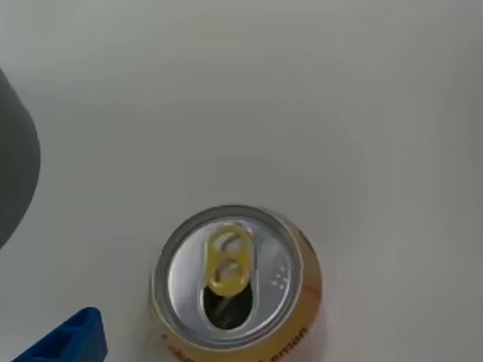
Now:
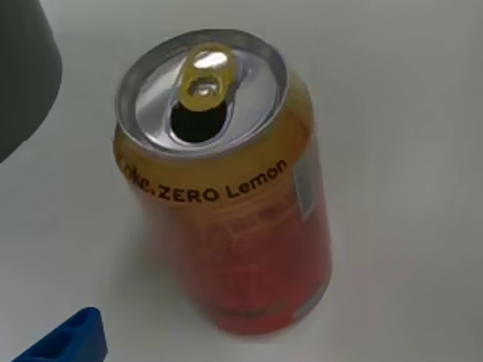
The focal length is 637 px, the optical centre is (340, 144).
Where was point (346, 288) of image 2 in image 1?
[340, 349]
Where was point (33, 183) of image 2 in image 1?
[34, 268]
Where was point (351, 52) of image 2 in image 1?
[317, 100]
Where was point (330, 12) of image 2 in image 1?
[291, 54]
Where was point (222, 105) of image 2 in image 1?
[247, 289]
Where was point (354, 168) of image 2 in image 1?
[334, 228]
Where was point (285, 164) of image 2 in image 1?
[305, 330]
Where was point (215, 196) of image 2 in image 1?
out of view
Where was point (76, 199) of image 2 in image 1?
[80, 282]
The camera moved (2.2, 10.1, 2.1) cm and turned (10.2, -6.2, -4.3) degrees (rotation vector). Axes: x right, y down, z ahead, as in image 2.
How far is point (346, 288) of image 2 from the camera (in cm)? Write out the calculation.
In image 1: (340, 349)
Lens distortion: small
Corrected for the turn = (340, 349) rotated by (-10.2, 6.2, 4.3) degrees = (391, 487)
Shift in y = 487 − 288 = 199 px
Pixels from centre = 487 − 144 = 343 px
Depth = (focal length × move down − pixels from centre × move ahead) ÷ shift = (637 × 10.1 − 343 × 2.1) ÷ 199 = (6433.7 − 720.3) ÷ 199 = 5713.4 ÷ 199 = 28.7 cm
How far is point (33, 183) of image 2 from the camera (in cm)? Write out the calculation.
In image 1: (34, 268)
Lens distortion: small
Corrected for the turn = (34, 268) rotated by (-10.2, 6.2, 4.3) degrees = (90, 361)
Shift in y = 361 − 183 = 178 px
Pixels from centre = 361 − 144 = 217 px
Depth = (focal length × move down − pixels from centre × move ahead) ÷ shift = (637 × 10.1 − 217 × 2.1) ÷ 178 = (6433.7 − 455.7) ÷ 178 = 5978 ÷ 178 = 33.6 cm
